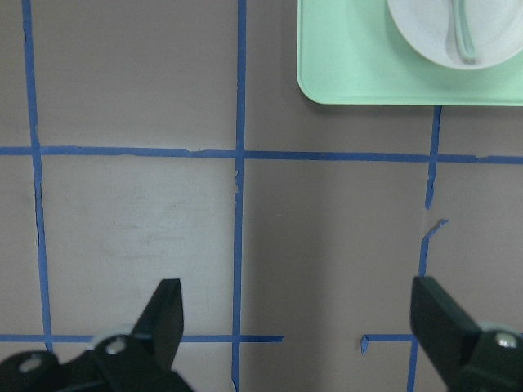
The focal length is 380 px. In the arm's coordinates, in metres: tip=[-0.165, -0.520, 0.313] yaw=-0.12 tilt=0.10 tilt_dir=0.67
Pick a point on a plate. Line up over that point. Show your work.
Plate: pixel (423, 22)
Spot straight below the gripper: (265, 192)
Offset right in the picture ≈ 0.182 m
Offset up in the picture ≈ 0.193 m
Picture right, in the arm's axes = (cos(yaw), sin(yaw)) = (cos(-0.12), sin(-0.12)) = (0.993, -0.120)
Picture up, in the arm's axes = (-sin(yaw), cos(yaw)) = (0.120, 0.993)
Move = offset right × picture right + offset up × picture up = 0.182 × (0.993, -0.120) + 0.193 × (0.120, 0.993) = (0.204, 0.170) m
New position = tip + move = (-0.165, -0.520) + (0.204, 0.170) = (0.039, -0.350) m
Distance to move = √(0.204² + 0.170²) = 0.266 m
Already lined up (within 0.02 m)? 0.266 ≥ 0.02, so no
